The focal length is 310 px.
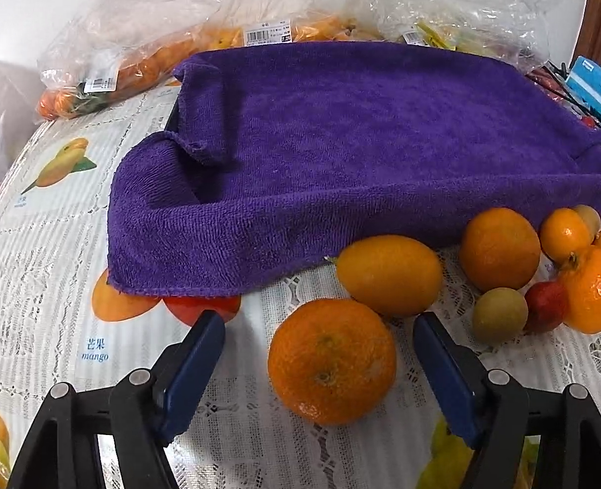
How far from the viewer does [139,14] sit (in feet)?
0.60

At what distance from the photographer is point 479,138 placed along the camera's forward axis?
0.637 ft

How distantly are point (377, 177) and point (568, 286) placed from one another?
4.68 inches

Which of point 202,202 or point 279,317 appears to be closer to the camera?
point 279,317

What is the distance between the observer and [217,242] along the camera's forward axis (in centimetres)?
10.9

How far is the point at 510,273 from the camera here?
10.6 centimetres

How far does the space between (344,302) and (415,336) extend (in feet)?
0.10

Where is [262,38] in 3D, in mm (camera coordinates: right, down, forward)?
(-45, -224, 278)

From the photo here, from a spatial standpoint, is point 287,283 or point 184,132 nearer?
point 287,283

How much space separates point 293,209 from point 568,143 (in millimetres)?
255

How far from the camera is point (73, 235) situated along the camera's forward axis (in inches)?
6.01

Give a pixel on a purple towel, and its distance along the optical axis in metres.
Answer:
(374, 150), 0.182 metres

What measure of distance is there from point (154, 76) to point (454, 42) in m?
0.33

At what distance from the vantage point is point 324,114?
0.686 feet

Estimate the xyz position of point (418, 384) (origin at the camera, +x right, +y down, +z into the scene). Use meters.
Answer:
(0.045, 0.055, 0.103)

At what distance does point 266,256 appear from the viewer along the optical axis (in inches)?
4.75

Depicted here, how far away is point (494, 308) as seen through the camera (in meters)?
0.10

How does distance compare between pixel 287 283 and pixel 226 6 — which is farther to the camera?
pixel 226 6
